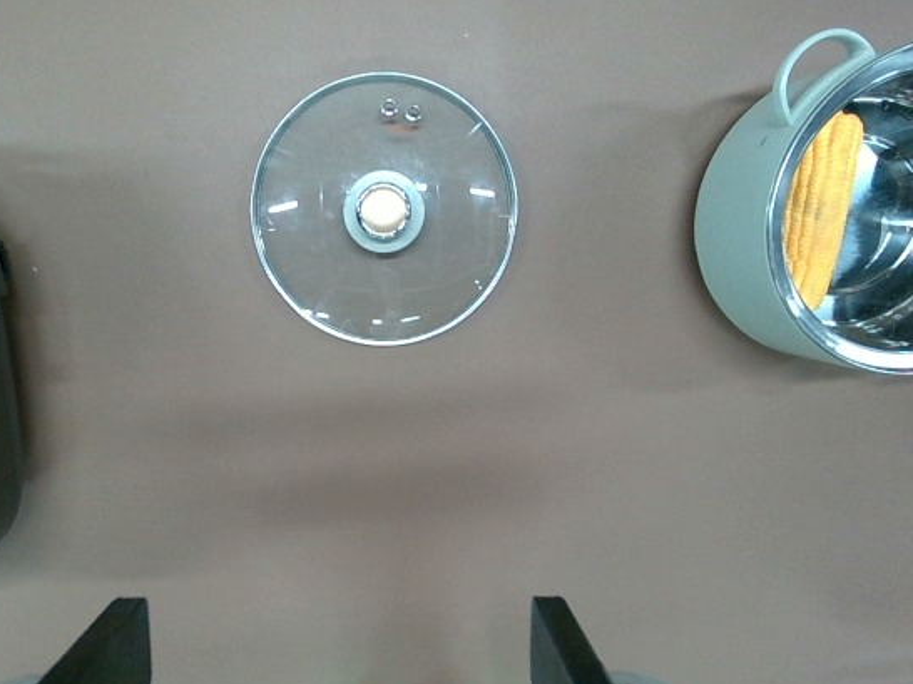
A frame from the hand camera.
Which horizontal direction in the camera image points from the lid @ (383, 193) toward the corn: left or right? right
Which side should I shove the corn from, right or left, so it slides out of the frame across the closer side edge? left
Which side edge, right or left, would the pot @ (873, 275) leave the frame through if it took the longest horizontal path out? left
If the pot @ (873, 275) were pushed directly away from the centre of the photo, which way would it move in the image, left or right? right
